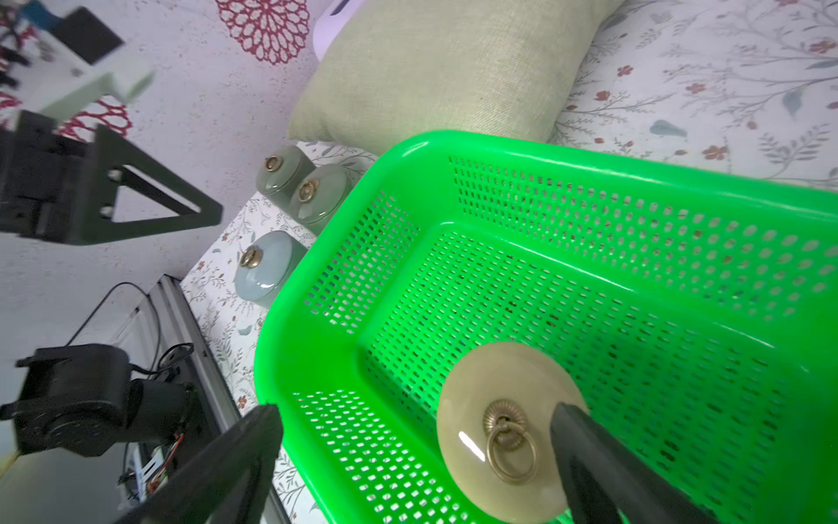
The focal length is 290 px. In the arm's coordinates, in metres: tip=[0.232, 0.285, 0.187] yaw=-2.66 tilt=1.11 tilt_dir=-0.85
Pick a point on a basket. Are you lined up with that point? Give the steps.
Basket: pixel (544, 151)
Where the gripper would land if lowered straight down: (479, 440)
Offset right in the image ≈ 0.071 m
Offset up in the image ≈ 0.172 m
Image right, in the arm's axes = (cos(yaw), sin(yaw)) = (cos(-2.66), sin(-2.66)) = (-0.886, -0.463)
Image up, in the arm's axes = (-sin(yaw), cos(yaw)) = (0.463, -0.886)
Move = offset right × image right + offset up × image up = 0.071 × (-0.886, -0.463) + 0.172 × (0.463, -0.886) = (0.017, -0.185) m
Goal = tip + move = (0.232, 0.285) + (0.017, -0.185) = (0.249, 0.100) m
Length of the move = √(0.017² + (-0.185)²) = 0.186 m
Lined up (within 0.02 m)? 0.186 ≥ 0.02, so no
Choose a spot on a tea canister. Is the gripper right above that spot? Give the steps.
Tea canister: pixel (508, 431)
Where the gripper would land if lowered straight down: (479, 440)
Offset right in the image ≈ 0.015 m
Offset up in the image ≈ 0.003 m
Image right, in the arm's axes = (cos(yaw), sin(yaw)) = (cos(-2.66), sin(-2.66)) = (-0.886, -0.463)
Image up, in the arm's axes = (-sin(yaw), cos(yaw)) = (0.463, -0.886)
Move = offset right × image right + offset up × image up = 0.015 × (-0.886, -0.463) + 0.003 × (0.463, -0.886) = (-0.012, -0.010) m
Goal = tip + move = (0.232, 0.285) + (-0.012, -0.010) = (0.220, 0.275) m
Length of the move = √((-0.012)² + (-0.010)²) = 0.016 m
Lined up (within 0.02 m)? 0.016 < 0.02, so yes
